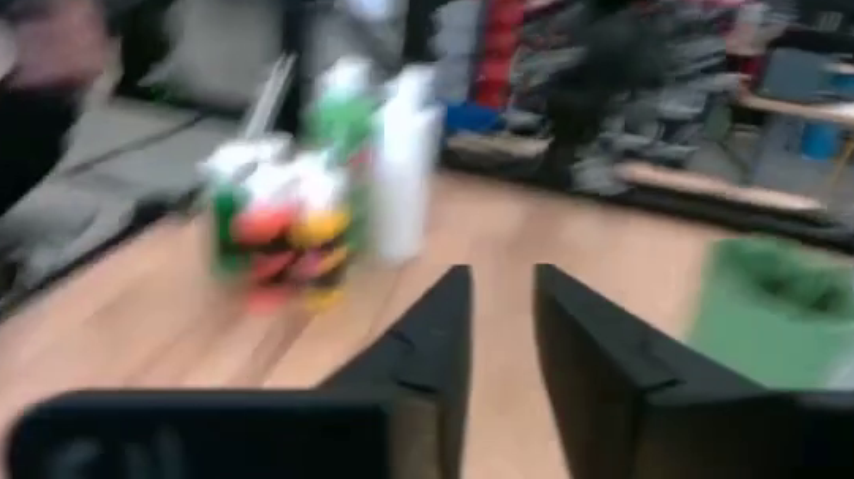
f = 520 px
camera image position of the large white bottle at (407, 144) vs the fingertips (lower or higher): Higher.
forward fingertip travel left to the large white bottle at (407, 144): 30.5 centimetres.
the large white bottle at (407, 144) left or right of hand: Left.
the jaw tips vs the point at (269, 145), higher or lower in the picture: Lower.
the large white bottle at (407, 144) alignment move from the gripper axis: 4.5 centimetres left, 5.0 centimetres down.
